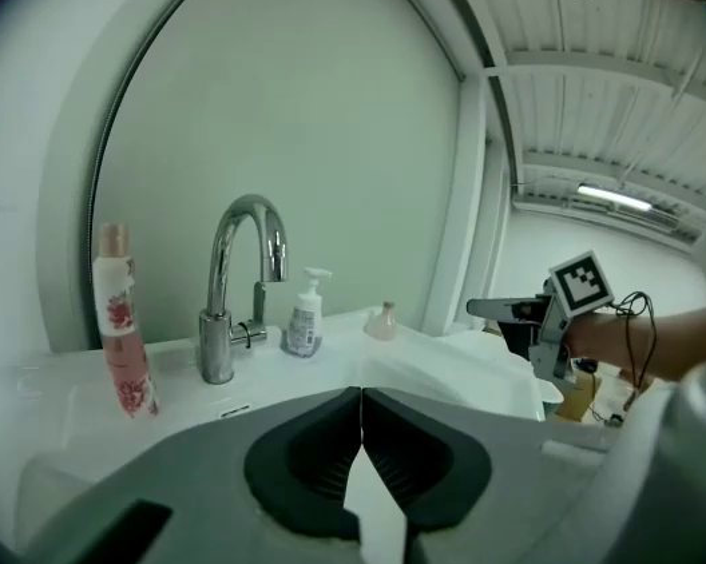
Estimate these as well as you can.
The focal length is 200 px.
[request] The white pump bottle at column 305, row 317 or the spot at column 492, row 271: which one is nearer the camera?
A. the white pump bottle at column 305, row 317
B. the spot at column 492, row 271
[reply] A
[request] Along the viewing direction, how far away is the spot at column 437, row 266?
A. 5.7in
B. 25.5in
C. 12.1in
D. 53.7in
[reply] D
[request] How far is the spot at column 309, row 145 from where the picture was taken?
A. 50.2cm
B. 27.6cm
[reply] A
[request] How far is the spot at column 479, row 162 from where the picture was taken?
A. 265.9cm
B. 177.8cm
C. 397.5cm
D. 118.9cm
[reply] D
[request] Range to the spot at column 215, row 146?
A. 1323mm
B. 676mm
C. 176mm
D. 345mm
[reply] D
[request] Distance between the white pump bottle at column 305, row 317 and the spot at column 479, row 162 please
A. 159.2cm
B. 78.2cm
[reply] A
